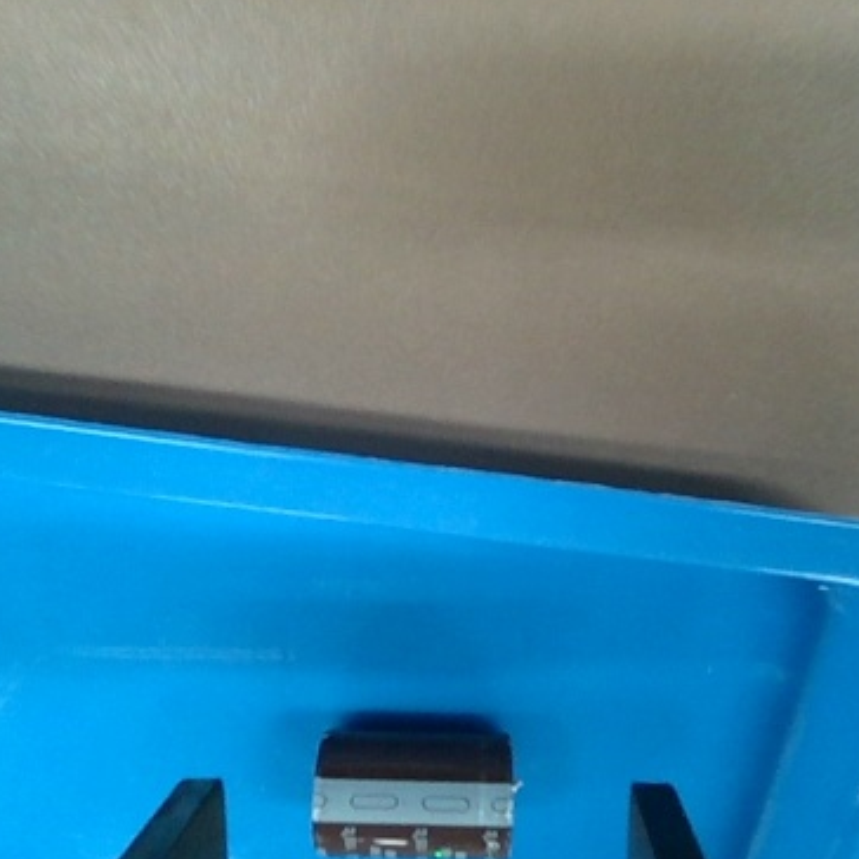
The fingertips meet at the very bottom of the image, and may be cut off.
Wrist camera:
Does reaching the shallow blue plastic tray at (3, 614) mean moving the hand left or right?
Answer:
Left
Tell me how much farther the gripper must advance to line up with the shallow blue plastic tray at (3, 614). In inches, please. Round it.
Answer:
About 2 in
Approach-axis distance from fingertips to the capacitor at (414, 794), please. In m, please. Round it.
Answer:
About 0.04 m
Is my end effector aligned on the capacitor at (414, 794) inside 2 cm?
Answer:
Yes
